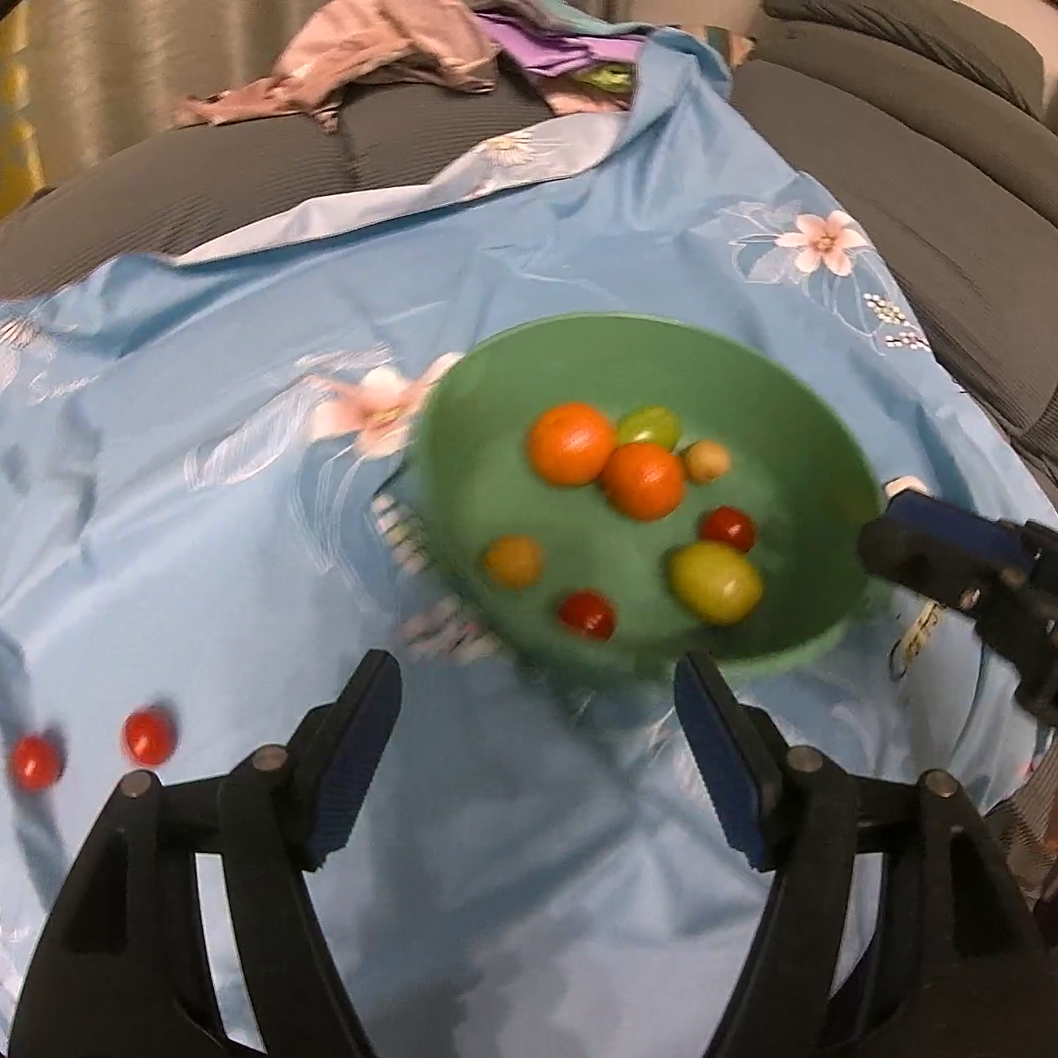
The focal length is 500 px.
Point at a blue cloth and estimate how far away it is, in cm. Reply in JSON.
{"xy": [142, 509], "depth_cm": 21.6}
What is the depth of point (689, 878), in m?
0.15
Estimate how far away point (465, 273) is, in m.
0.36
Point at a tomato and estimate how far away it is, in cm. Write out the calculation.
Position in the image: (589, 615)
Opposite edges: (562, 602), (615, 625)
Size in pixels = √((615 − 562)² + (625 − 602)²) = 58 px
Actual size ≈ 2.5 cm
Distance = focal length × actual size ÷ size in pixels = 500 × 2.5 ÷ 58 = 21.6 cm
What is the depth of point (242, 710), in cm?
19.0
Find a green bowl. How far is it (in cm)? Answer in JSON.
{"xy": [802, 475], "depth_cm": 24.3}
